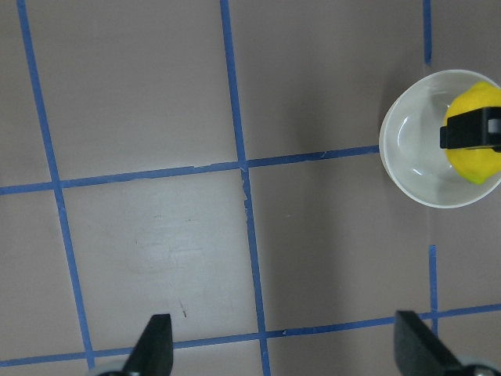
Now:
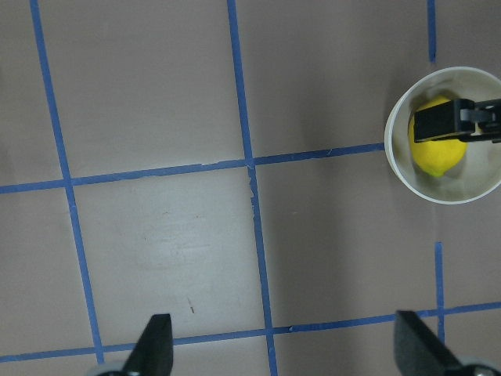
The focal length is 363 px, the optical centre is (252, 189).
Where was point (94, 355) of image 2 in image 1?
[85, 360]
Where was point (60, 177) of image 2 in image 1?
[49, 179]
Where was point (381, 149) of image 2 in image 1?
[376, 151]
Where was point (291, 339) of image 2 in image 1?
[285, 343]
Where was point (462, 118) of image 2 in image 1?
moved
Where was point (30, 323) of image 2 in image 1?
[18, 328]
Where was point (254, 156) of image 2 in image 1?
[247, 158]
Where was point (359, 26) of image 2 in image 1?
[354, 27]
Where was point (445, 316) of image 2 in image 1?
[439, 319]
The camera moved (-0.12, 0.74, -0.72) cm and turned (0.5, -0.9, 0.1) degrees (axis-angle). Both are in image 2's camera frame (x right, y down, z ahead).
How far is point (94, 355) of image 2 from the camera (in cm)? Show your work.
Same point in image 1: (85, 360)
Lens distortion: small
Corrected for the turn = (85, 360) rotated by (-0.5, 0.9, -0.1) degrees = (91, 363)
Parallax in y = 363 − 355 = 8 px, too small to triangulate
Depth by eye ≈ 51.1 cm
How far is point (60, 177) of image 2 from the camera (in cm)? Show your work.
Same point in image 1: (49, 179)
Lens distortion: small
Corrected for the turn = (49, 179) rotated by (-0.5, 0.9, -0.1) degrees = (56, 183)
Parallax in y = 183 − 177 = 6 px, too small to triangulate
Depth by eye ≈ 47.2 cm
